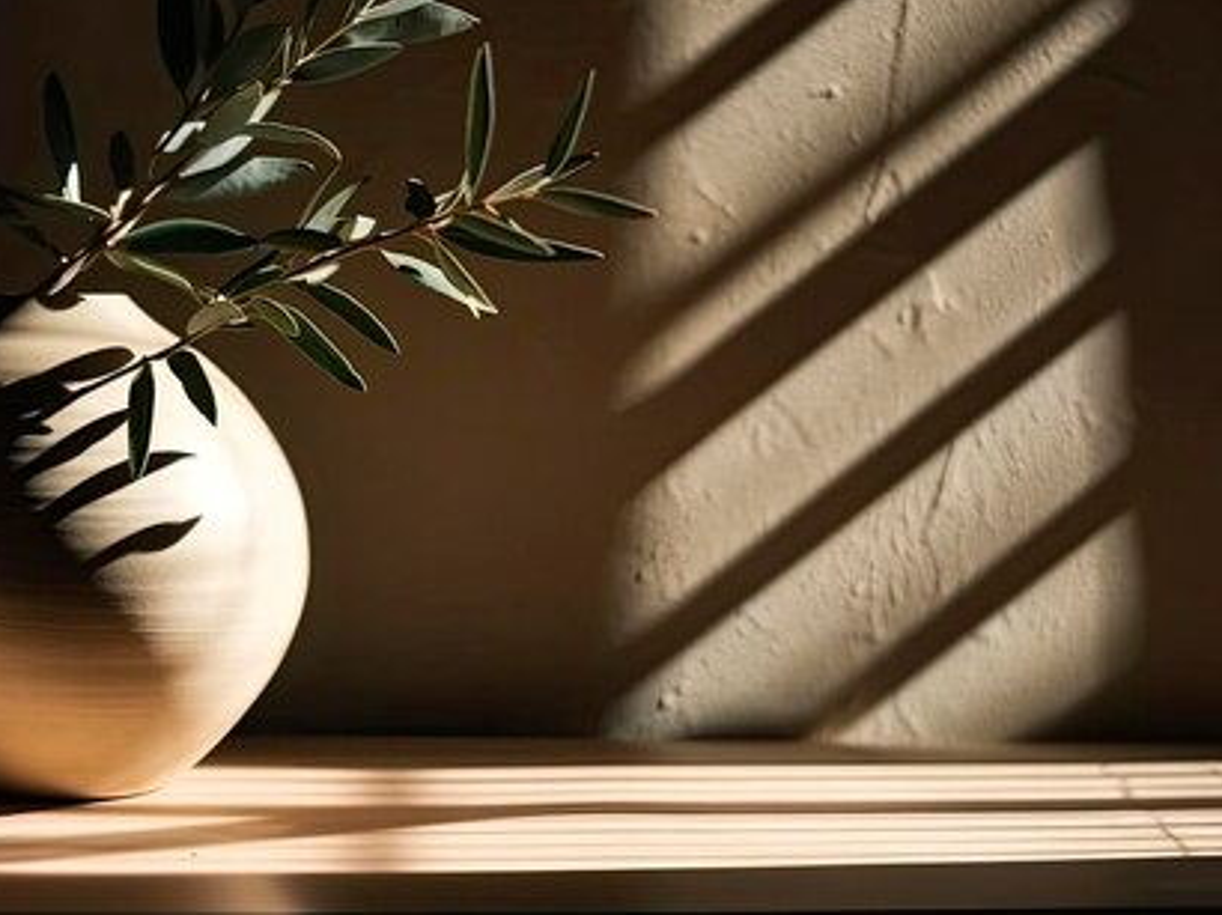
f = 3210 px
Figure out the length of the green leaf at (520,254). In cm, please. Probably 6.1 centimeters.
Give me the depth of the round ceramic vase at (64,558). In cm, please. The camera is 116.6 centimeters from the round ceramic vase at (64,558).
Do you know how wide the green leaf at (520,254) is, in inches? About 0.4 inches.
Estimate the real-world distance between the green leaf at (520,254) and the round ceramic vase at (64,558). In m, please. Roughly 0.218 meters.
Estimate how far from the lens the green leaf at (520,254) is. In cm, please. 123.9 centimeters from the camera.
